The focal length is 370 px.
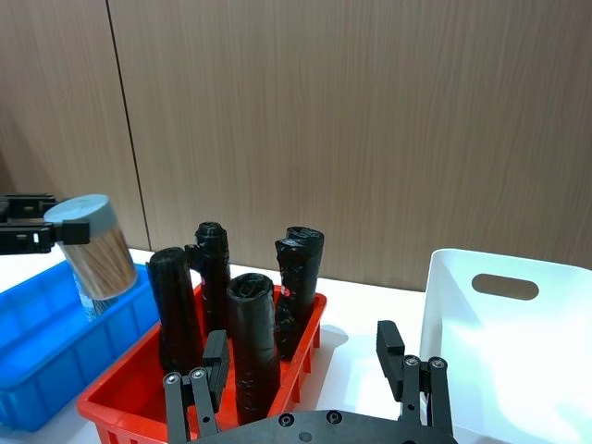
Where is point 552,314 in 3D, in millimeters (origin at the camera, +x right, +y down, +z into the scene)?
(334, 118, 467)

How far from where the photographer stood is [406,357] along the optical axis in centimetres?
13.9

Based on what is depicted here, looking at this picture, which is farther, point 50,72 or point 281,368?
point 50,72

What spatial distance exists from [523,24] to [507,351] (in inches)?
16.32

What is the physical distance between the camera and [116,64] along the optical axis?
0.634m

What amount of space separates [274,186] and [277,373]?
34.4cm

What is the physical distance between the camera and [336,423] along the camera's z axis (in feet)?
0.366

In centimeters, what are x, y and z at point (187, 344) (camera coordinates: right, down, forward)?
(-11.7, 13.3, 39.6)

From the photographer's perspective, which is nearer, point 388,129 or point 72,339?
point 72,339

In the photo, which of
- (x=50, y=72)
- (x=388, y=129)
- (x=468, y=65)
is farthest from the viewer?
(x=50, y=72)

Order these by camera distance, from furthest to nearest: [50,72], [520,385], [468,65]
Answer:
[50,72], [468,65], [520,385]

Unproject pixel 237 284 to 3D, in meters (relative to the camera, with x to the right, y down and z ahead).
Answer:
(-0.052, 0.056, 0.329)

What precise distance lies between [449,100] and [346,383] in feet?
1.303

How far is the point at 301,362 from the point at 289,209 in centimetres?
31.4

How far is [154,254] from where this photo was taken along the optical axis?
14.92 inches

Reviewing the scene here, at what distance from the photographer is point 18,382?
0.339 m

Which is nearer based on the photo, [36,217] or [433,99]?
[36,217]

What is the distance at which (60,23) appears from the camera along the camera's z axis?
0.639 m

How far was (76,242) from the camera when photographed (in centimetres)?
27.6

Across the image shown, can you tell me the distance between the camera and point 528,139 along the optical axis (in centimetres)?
48.8

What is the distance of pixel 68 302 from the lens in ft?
1.859

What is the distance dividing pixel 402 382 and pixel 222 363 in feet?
0.227

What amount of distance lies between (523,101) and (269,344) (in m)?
0.445
